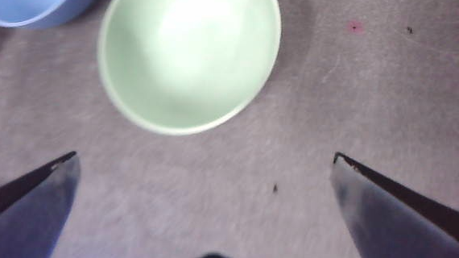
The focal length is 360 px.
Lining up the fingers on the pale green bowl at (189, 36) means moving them 1.5 cm left and 0.5 cm up.
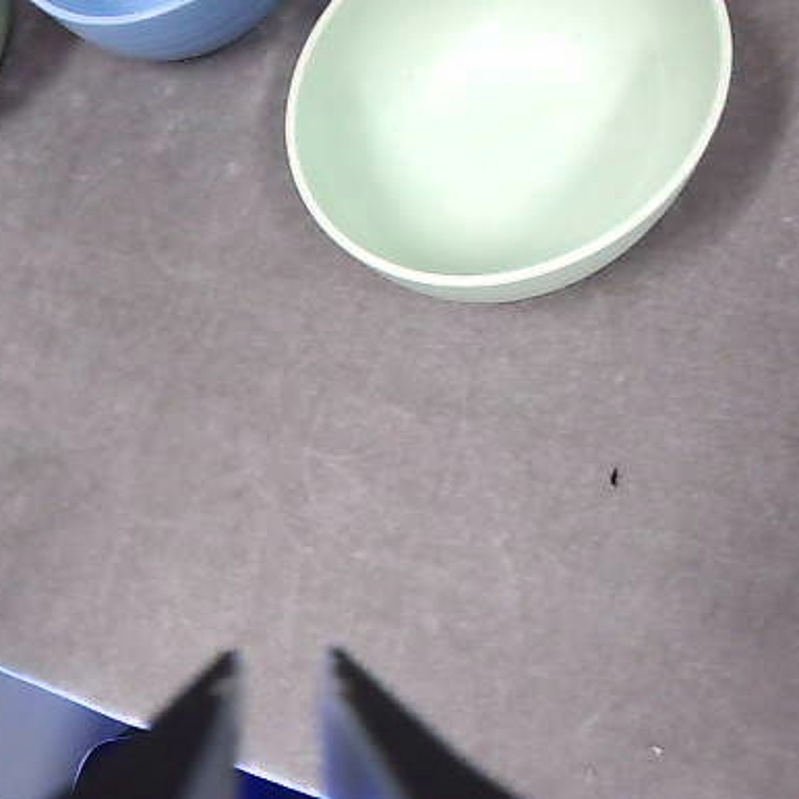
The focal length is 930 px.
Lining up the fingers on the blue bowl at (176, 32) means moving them 4.0 cm left and 10.7 cm up.
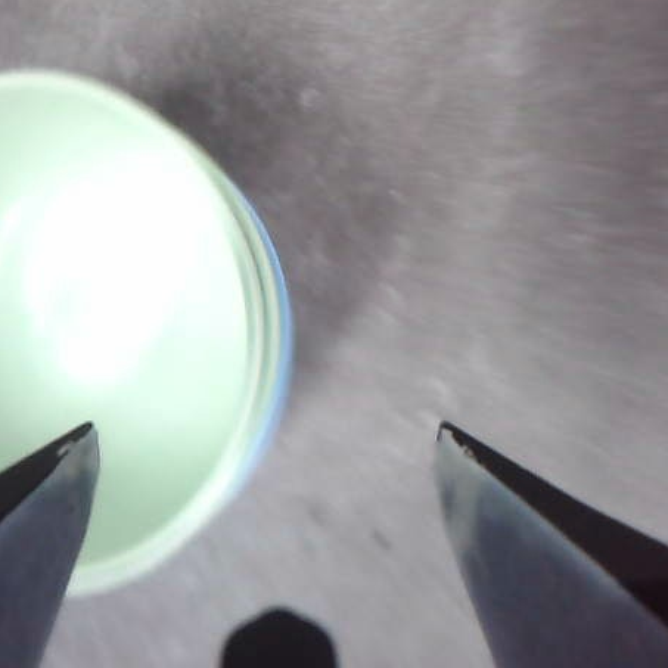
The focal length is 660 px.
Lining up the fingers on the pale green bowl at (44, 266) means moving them 8.1 cm left and 0.0 cm up.
